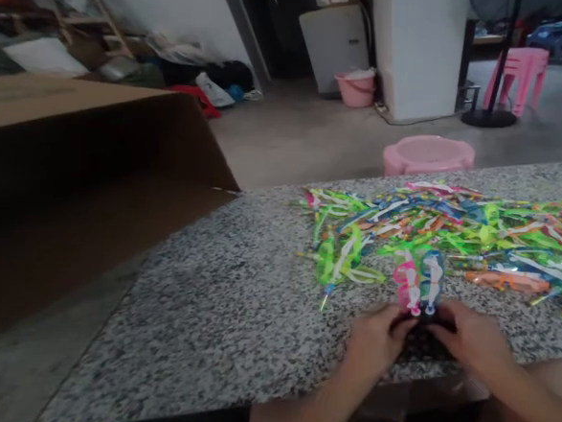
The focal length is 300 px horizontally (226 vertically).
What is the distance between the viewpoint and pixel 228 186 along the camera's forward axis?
0.867m

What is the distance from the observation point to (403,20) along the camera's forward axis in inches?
66.72

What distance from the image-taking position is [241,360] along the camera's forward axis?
1.571 feet

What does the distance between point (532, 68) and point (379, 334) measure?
262.8 cm

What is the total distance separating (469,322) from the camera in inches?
12.21

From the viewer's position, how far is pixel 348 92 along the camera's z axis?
8.577 ft

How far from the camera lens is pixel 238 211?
32.13 inches

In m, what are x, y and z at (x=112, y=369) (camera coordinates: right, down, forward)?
(-0.218, 0.293, 0.542)

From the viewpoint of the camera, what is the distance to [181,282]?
0.656m

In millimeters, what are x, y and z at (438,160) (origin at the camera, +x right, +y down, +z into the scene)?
(531, -241, 957)

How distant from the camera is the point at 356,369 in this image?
1.119 ft

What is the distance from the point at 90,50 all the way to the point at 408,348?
2921 millimetres

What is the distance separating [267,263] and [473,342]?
1.364ft

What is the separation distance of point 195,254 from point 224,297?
0.161 m

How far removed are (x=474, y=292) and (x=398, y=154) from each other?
75.4 cm

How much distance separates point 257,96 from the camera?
3.526 metres

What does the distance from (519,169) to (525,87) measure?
1.911m

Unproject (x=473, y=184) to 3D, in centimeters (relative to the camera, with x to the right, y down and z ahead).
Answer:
(48.0, -9.4, 67.4)
